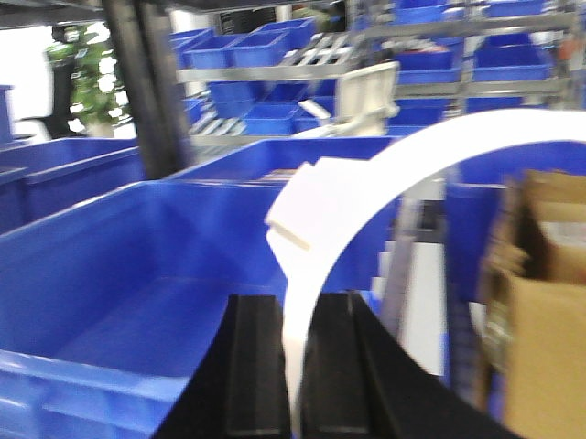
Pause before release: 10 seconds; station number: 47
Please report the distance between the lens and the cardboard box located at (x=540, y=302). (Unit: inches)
10.7
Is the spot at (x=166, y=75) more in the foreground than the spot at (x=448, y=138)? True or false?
false
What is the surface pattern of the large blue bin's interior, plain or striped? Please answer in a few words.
Plain, solid colour
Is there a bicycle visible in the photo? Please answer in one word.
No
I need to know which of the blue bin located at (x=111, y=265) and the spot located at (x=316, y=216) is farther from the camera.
blue bin
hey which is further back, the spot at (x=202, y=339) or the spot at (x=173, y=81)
spot at (x=173, y=81)
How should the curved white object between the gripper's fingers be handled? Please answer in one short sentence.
It should be held firmly but gently to avoid bending it or letting it slip.
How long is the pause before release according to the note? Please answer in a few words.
10 seconds
